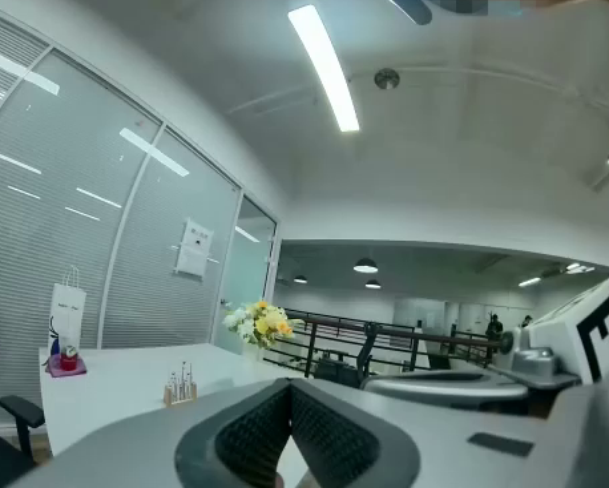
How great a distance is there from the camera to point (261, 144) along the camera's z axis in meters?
2.798

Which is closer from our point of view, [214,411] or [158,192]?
[214,411]

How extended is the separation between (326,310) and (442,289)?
3.190 m

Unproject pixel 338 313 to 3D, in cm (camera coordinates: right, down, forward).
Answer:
(91.3, 179.8, 501.0)

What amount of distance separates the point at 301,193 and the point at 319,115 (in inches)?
52.94

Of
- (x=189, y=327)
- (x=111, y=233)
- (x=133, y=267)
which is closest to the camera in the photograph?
(x=111, y=233)

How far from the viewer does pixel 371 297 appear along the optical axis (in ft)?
16.558

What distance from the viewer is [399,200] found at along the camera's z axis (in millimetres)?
2766

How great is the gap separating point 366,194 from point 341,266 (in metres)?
2.701

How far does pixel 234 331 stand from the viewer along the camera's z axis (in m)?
0.627

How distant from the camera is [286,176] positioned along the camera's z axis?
3.508 meters

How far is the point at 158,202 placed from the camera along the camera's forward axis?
4.631 feet

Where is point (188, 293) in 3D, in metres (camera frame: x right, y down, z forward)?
(-1.083, 0.435, 1.638)

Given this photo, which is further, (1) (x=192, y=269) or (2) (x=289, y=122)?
(2) (x=289, y=122)

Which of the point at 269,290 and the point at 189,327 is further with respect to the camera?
the point at 269,290

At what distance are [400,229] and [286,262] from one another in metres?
3.433

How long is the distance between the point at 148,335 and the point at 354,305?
4.699 metres

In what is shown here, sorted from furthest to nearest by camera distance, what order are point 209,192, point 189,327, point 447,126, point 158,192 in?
1. point 447,126
2. point 209,192
3. point 189,327
4. point 158,192

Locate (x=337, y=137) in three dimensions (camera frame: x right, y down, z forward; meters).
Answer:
(0.488, -1.575, 2.846)

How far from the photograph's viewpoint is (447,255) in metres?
4.820

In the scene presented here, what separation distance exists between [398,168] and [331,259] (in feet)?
10.044

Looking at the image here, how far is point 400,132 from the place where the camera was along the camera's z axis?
2570 millimetres

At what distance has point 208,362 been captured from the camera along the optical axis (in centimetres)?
85.2
